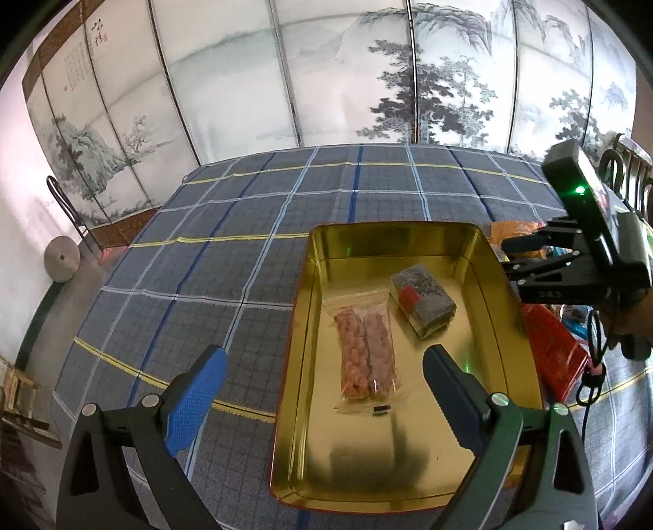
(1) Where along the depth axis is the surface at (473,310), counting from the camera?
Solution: approximately 0.212 meters
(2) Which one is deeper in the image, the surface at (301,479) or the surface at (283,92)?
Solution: the surface at (283,92)
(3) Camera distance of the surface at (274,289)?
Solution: approximately 0.266 meters
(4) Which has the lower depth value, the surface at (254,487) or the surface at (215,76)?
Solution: the surface at (254,487)
